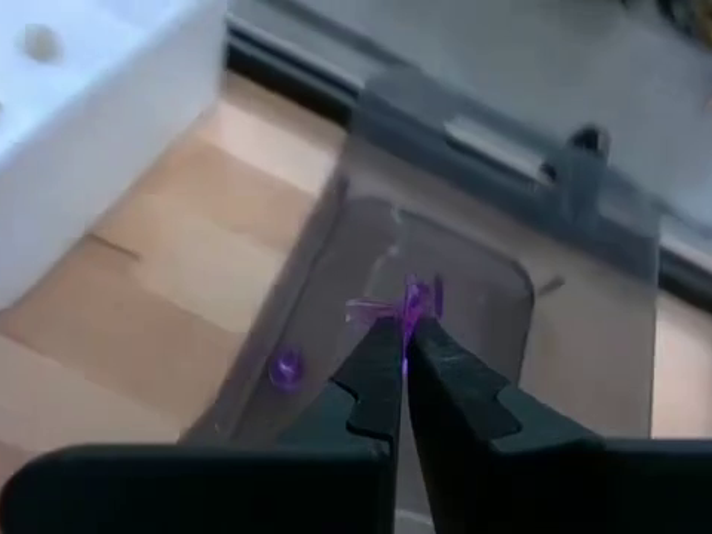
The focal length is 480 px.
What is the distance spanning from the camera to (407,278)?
9.83 inches

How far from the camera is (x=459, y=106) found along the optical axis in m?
0.21

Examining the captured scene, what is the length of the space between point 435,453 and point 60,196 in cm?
17.6

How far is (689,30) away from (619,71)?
0.61 metres

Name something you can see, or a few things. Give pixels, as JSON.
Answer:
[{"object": "purple trinket", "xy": [405, 306]}]

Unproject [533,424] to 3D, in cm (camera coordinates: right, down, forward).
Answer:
(2.3, 2.0, 6.2)

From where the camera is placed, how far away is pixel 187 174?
25.1 centimetres

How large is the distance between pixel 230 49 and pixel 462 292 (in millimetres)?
190

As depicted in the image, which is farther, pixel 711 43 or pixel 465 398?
pixel 711 43

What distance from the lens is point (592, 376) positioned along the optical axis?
0.25 meters

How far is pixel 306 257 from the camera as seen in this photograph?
246mm

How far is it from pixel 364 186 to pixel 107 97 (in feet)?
0.45

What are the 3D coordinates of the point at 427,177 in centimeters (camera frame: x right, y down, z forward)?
(4.3, -5.3, 28.5)

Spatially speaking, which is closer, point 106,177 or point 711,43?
point 106,177

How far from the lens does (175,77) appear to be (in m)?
0.21

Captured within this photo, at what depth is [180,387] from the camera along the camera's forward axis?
0.21 m

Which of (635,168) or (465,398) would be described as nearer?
(465,398)

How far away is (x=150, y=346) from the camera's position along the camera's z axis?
0.691 feet
